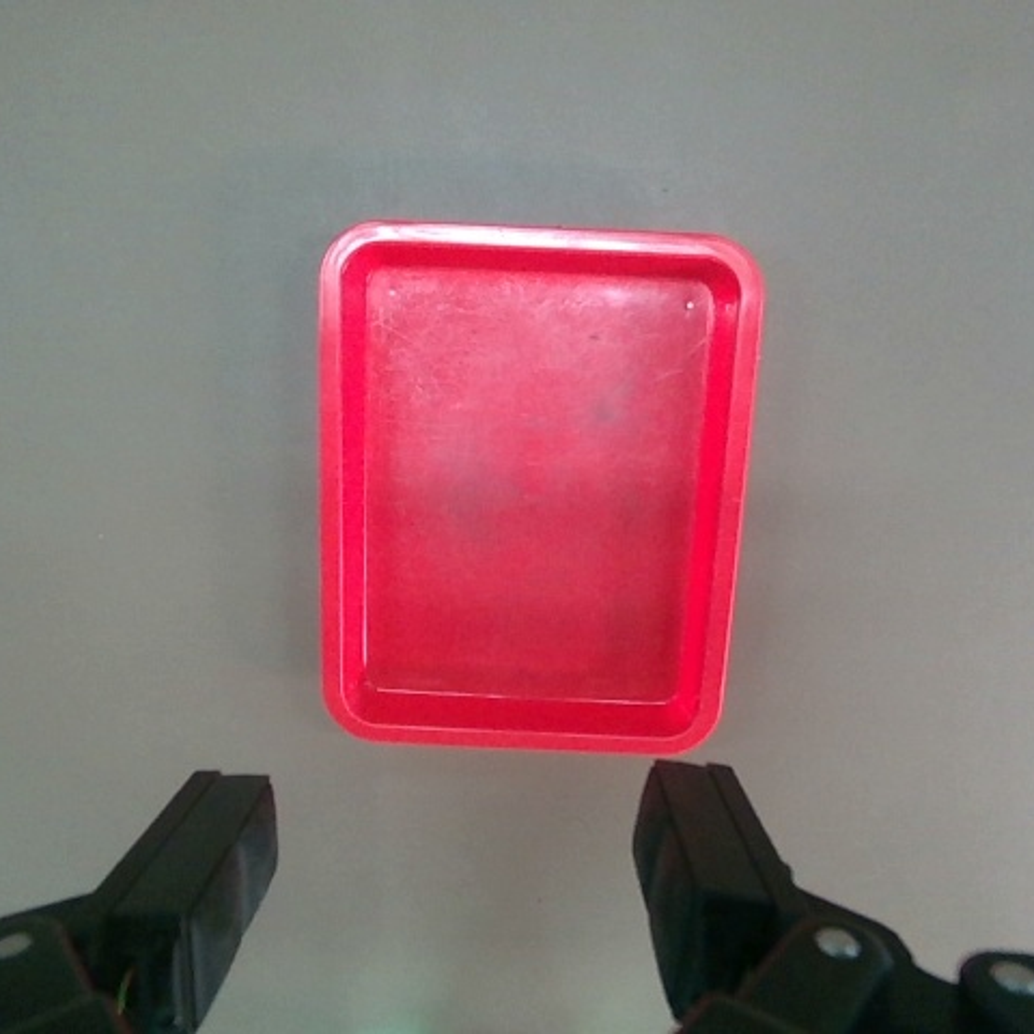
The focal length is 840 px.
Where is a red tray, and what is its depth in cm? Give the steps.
Pixel: (339, 498)
Opposite edges: (520, 749), (544, 228)
Apparent span = √((544 - 520)² + (749 - 228)²) = 522 px
Actual span ≈ 33.4 cm
Distance = focal length × actual span / apparent span = 840 × 33.4 / 522 = 53.7 cm
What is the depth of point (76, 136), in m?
0.512
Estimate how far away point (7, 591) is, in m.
0.575
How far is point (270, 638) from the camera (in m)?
0.578
